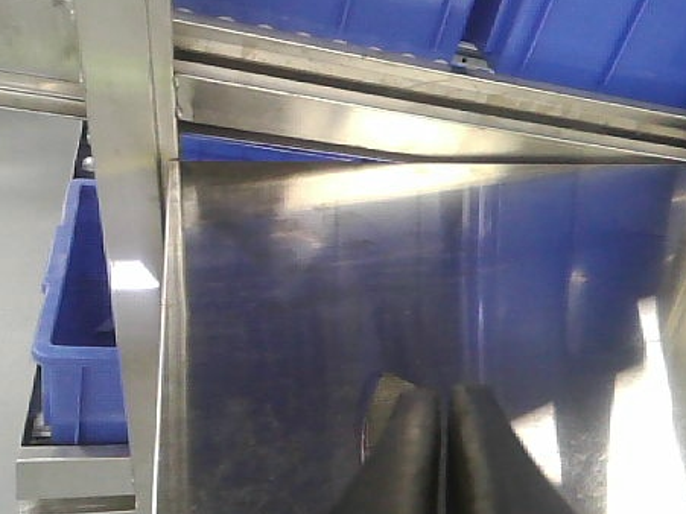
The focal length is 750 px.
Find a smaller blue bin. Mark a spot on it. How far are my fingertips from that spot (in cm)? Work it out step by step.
Where the fingertips would meet: pixel (445, 437), depth ≈ 12.0 cm
Smaller blue bin: pixel (75, 352), depth ≈ 80.3 cm
Ahead = object depth − fingertip depth = 80.3 − 12.0 = 68.3 cm
Right of the fingertips ≈ -39.1 cm
Down from the fingertips ≈ 7.8 cm
Straight-line distance = √(ahead² + right² + down²) = √(68.3² + (-39.1)² + 7.8²) = 79.1 cm
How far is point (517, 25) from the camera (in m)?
0.742
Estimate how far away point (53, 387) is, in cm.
83.8
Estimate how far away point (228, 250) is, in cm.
53.2
